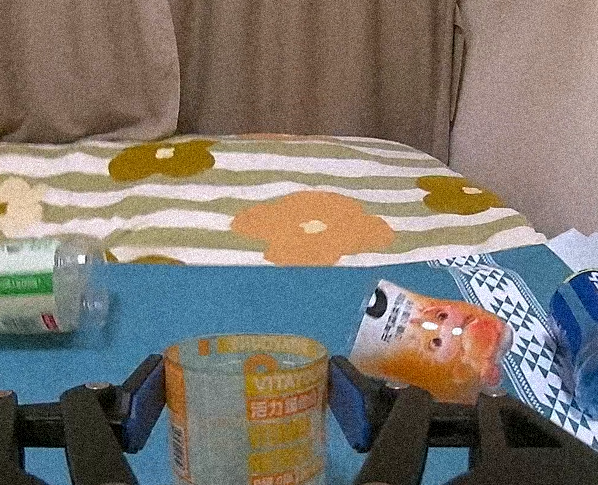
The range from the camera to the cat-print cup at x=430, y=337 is 0.221 meters.
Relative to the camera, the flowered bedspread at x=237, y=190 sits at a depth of 0.931 meters.
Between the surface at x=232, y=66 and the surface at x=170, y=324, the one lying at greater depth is the surface at x=232, y=66.
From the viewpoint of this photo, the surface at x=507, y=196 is 1.143 meters away.
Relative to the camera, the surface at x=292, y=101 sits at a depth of 1.385 meters.
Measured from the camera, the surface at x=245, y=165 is 1.023 meters away.
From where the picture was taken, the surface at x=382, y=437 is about 0.074 meters away.
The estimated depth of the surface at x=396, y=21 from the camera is 1.304 meters.
